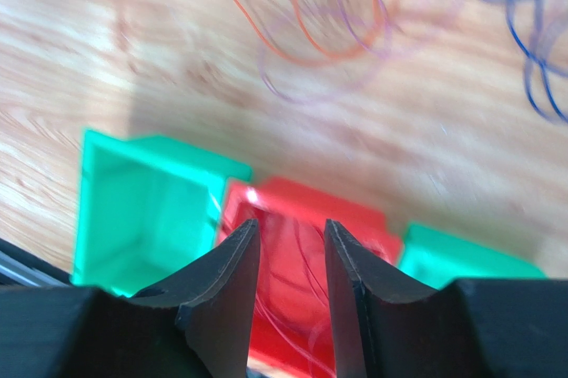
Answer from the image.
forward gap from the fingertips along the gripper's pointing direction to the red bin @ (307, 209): 4.7 cm
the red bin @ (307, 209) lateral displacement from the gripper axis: Right 1.1 cm
